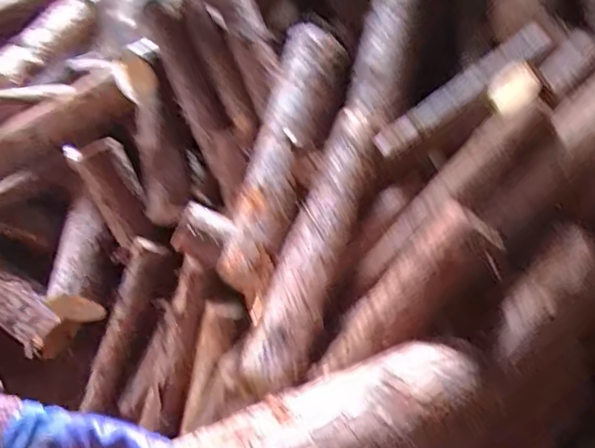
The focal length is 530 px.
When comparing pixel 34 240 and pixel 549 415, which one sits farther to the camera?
pixel 34 240

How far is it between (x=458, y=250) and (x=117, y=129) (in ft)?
2.905

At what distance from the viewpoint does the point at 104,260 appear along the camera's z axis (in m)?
1.227

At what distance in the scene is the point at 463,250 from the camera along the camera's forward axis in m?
0.692

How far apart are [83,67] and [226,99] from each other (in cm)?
67.7

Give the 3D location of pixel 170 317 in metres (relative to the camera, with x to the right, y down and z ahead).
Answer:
(-0.260, 0.192, 1.075)

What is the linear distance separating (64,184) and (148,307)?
1.441 ft

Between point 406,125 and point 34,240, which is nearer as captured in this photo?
point 406,125

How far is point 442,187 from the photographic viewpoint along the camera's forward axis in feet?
2.758

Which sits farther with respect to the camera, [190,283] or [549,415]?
[190,283]

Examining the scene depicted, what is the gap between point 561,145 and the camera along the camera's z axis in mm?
786

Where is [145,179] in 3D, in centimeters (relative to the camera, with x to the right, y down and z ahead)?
(-34.2, -10.0, 118.3)

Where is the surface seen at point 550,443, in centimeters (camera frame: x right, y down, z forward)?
(38.3, 33.3, 80.1)

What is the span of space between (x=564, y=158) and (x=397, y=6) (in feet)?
2.012

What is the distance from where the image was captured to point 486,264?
2.322 ft

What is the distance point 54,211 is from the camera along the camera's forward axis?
137.6 cm

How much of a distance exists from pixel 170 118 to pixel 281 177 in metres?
0.520

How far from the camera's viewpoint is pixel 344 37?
1.445m

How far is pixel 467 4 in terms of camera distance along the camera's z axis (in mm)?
1350

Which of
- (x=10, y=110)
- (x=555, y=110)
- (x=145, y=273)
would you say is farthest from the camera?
(x=10, y=110)

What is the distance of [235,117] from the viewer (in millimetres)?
1105

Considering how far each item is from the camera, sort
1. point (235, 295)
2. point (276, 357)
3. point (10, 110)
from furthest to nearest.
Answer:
point (10, 110), point (235, 295), point (276, 357)

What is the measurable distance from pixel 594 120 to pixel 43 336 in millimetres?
1224
